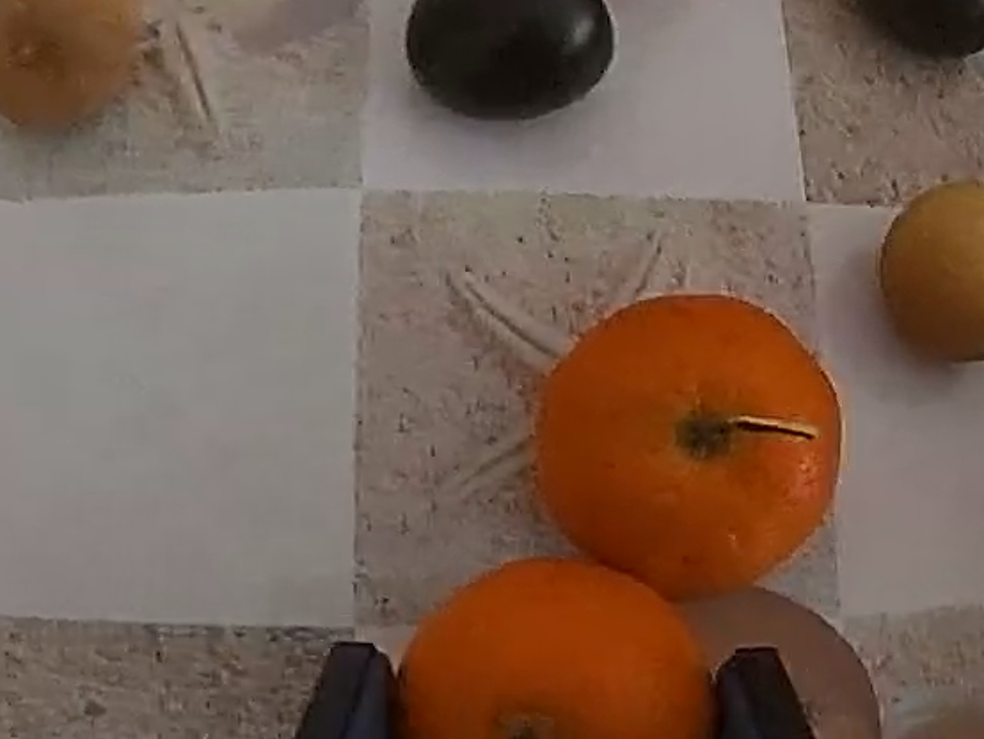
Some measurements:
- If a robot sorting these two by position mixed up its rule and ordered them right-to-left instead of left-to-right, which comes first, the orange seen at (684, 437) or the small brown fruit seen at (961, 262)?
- the small brown fruit
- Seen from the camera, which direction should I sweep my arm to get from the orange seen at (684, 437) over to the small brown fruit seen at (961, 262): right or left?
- right
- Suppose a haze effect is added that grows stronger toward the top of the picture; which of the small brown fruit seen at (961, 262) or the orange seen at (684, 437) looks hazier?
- the small brown fruit
